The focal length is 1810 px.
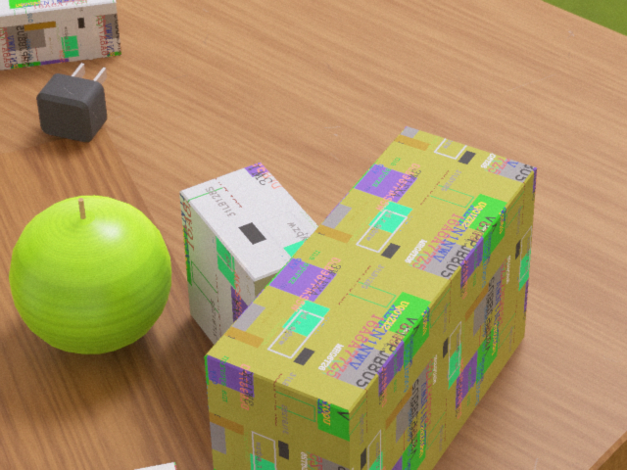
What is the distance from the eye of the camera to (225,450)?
70.4cm

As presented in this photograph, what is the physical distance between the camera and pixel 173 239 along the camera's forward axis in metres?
0.882

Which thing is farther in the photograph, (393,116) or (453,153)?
(393,116)

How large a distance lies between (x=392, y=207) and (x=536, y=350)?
121 mm

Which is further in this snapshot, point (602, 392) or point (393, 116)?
point (393, 116)

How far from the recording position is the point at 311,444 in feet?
2.210

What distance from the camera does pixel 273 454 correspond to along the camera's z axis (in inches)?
27.15

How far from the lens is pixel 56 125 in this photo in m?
0.938

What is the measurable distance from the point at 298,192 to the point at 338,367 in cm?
25.0

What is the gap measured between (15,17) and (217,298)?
0.259 metres

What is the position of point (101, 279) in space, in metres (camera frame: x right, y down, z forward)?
(-0.091, 0.019, 0.776)

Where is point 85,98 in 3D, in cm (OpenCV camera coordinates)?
(-11.7, -7.0, 92.6)

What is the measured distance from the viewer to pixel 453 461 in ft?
2.513

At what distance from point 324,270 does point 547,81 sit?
0.308m

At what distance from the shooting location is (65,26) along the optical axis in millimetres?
984

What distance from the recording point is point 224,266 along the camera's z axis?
771mm

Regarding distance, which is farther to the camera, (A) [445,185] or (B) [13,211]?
(B) [13,211]
